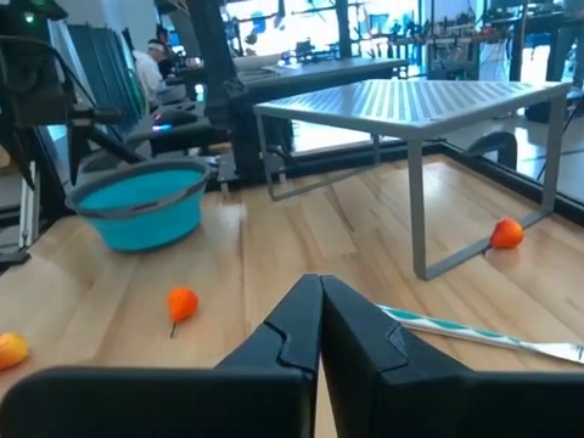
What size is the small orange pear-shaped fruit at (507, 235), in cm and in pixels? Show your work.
True size ≈ 3.3 cm
Opposite edges: (507, 218), (507, 248)
Size in the image = 248 - 218 = 30 px
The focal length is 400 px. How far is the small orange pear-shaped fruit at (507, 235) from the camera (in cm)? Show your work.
Distance from the camera = focal length * true size / size in the image = 400 * 3.3 / 30 = 44.0 cm
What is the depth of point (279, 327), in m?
0.07
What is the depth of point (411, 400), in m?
0.05
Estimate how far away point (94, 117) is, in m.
0.49
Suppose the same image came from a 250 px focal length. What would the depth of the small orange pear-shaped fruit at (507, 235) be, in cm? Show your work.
Distance from the camera = focal length * true size / size in the image = 250 * 3.3 / 30 = 27.5 cm
